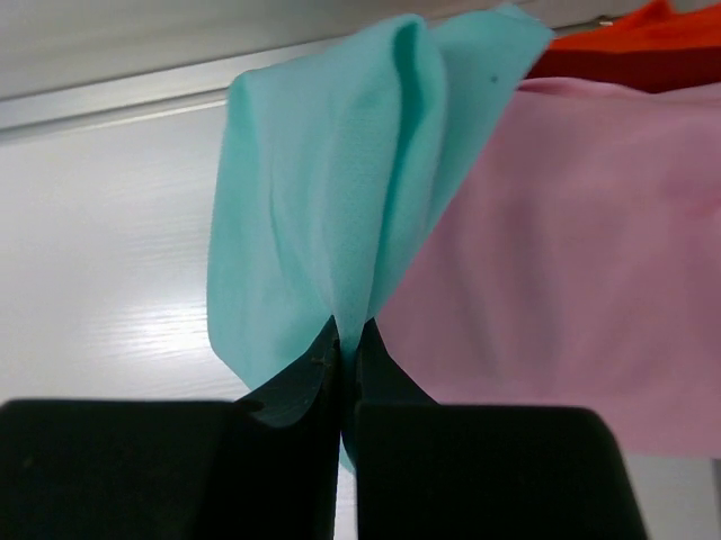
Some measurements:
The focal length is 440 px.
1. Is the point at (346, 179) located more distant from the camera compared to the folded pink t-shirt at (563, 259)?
No.
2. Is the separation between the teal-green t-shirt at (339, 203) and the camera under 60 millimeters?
No.
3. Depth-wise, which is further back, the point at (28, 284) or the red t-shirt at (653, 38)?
point at (28, 284)
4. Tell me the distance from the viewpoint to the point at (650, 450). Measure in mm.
261
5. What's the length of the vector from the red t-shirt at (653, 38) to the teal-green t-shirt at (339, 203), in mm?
273
